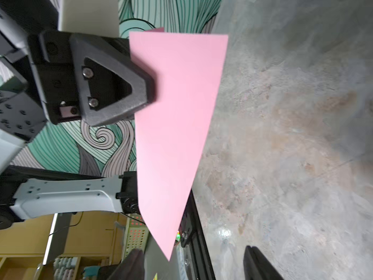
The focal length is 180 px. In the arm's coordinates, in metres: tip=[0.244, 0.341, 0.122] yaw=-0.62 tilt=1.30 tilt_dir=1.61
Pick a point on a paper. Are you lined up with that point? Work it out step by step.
Paper: pixel (173, 123)
Where the gripper would land if lowered vertically: (335, 254)
Gap right in the picture ≈ 0.011 m, after correcting for the viewing angle (in raw pixels, the point is left of the landing spot)
Gap up in the picture ≈ 0.068 m
Picture right, in the arm's axes = (cos(yaw), sin(yaw)) = (cos(-0.62), sin(-0.62)) = (0.814, -0.581)
Picture up, in the arm's axes = (-sin(yaw), cos(yaw)) = (0.581, 0.814)
Move = gap right * picture right + gap up * picture up = 0.011 * (0.814, -0.581) + 0.068 * (0.581, 0.814) = (0.048, 0.049) m
Target = tip + move = (0.244, 0.341) + (0.048, 0.049) = (0.292, 0.390) m
Distance to move = sqrt(0.048^2 + 0.049^2) = 0.069 m
Lined up (within 0.02 m)? 0.069 >= 0.02, so no
